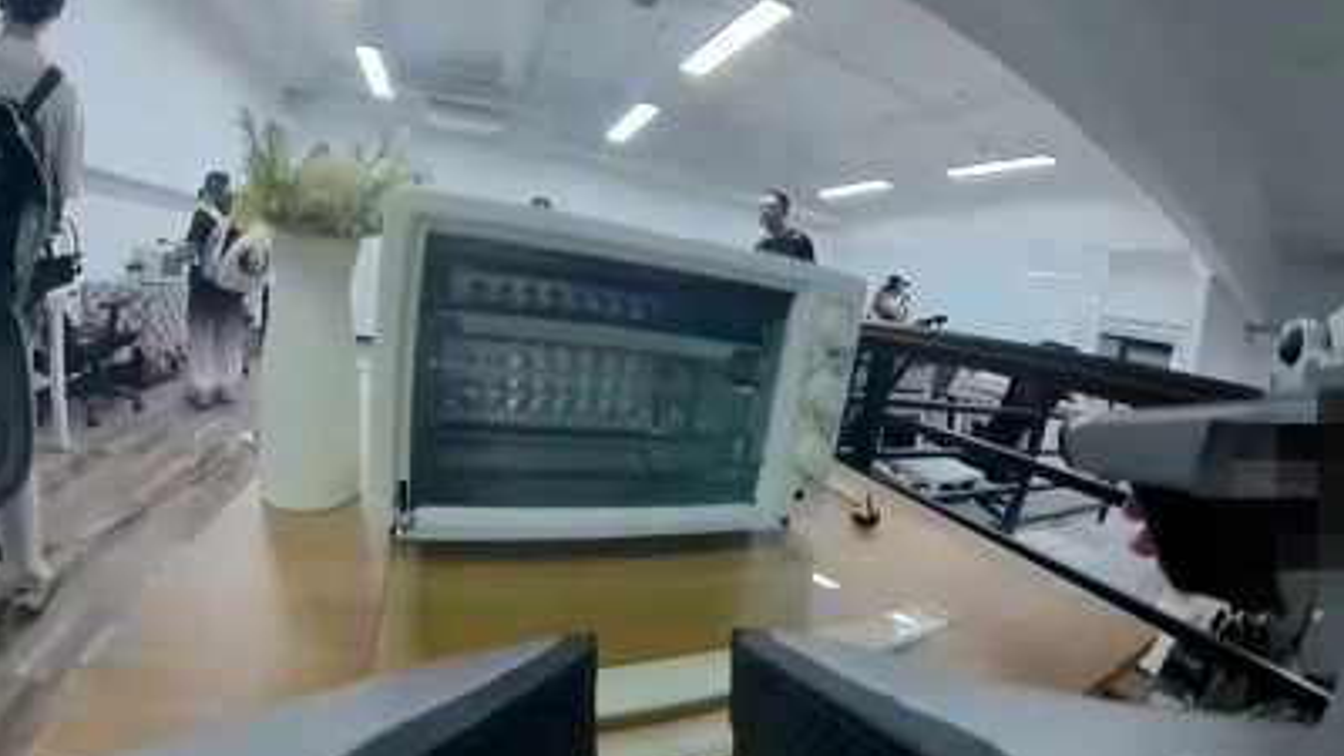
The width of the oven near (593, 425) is 10.1 inches.
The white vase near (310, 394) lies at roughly 14.6 inches from the camera.
